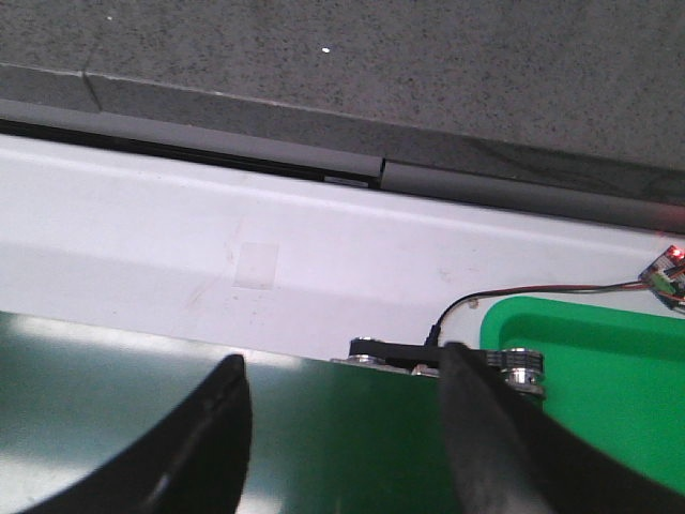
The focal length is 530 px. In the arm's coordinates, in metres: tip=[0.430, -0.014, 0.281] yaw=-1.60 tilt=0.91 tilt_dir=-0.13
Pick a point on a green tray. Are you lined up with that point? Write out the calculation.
Green tray: at (614, 363)
Spot straight below the gripper: (310, 493)
Offset right in the picture ≈ 0.224 m
Offset up in the picture ≈ 0.092 m
Picture right, in the arm's axes = (cos(yaw), sin(yaw)) = (cos(-1.60), sin(-1.60)) = (-0.029, -1.000)
Picture up, in the arm's axes = (-sin(yaw), cos(yaw)) = (1.000, -0.029)
Move = offset right * picture right + offset up * picture up = 0.224 * (-0.029, -1.000) + 0.092 * (1.000, -0.029) = (0.086, -0.227) m
New position = tip + move = (0.430, -0.014) + (0.086, -0.227) = (0.516, -0.241) m
Distance to move = sqrt(0.086^2 + (-0.227)^2) = 0.243 m
Lined up (within 0.02 m)? 0.243 >= 0.02, so no
